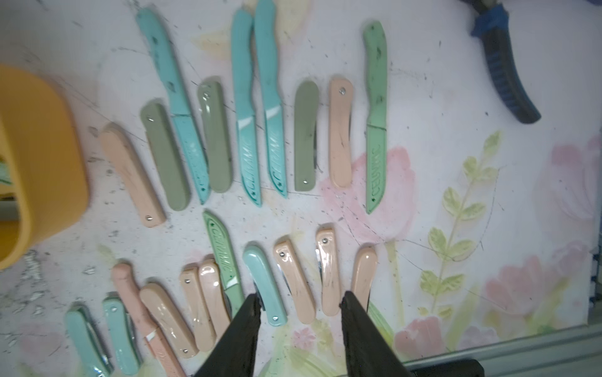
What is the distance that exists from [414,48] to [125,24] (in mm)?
272

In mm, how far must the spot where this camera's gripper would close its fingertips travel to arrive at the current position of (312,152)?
141

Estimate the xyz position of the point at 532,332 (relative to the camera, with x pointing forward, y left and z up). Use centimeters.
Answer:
(27.1, -30.2, -17.7)

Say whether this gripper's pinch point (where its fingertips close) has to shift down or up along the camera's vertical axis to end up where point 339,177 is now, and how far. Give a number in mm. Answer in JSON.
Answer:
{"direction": "up", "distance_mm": 58}

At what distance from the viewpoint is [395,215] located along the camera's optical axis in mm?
236

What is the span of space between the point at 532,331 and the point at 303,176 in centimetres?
35.2

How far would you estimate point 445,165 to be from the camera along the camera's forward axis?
0.226 metres

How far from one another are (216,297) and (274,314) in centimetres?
6.9

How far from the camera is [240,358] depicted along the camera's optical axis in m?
0.066

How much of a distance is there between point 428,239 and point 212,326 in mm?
268

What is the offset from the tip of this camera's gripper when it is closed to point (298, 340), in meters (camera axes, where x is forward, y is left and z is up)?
(0.168, 0.000, -0.130)

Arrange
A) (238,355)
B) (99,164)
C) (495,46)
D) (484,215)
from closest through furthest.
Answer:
(238,355) → (495,46) → (99,164) → (484,215)

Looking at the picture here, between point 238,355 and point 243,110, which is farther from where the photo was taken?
point 243,110

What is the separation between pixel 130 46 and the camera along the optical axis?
0.644 feet

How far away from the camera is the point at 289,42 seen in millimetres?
199

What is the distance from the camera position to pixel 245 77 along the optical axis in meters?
0.196

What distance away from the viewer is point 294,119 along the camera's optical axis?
0.206m

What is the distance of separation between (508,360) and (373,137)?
1.104ft

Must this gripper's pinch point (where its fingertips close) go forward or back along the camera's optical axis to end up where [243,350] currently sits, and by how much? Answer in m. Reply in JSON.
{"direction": "back", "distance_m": 0.028}

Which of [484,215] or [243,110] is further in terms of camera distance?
[484,215]

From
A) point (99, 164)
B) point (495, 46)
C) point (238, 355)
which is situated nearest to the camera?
point (238, 355)

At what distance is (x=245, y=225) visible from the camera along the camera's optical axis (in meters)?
0.232

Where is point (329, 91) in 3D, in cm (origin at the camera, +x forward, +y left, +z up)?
(20.3, -3.1, 8.4)

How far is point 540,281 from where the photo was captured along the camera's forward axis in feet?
0.842

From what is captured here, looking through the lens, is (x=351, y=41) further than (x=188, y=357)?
No

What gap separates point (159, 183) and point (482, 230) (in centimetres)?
36.2

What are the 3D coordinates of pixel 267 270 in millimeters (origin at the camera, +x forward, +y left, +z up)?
(234, 33, -88)
